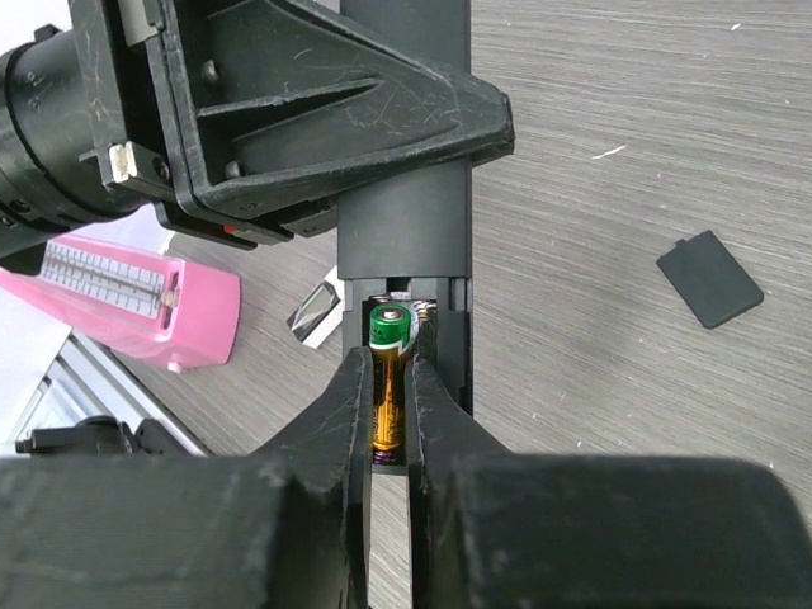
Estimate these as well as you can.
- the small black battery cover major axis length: 5.9 centimeters.
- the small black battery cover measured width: 3.9 centimeters.
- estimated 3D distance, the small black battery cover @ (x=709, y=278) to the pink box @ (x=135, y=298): 44.6 centimeters.
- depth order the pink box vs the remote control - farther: The pink box.
